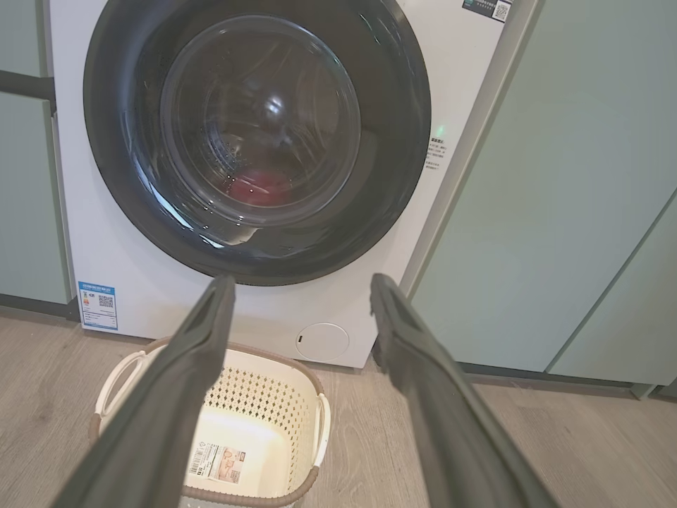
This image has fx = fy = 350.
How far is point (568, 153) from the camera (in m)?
0.56
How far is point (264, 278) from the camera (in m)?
0.60
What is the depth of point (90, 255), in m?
0.62
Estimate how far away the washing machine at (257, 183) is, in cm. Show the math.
Actual size ~ 61.2 cm
Edge pixels: (63, 183), (440, 183)
Size in pixels = 440 - 63 = 377 px
Depth = focal length * actual size / size in pixels = 350 * 61.2 / 377 = 56.8 cm
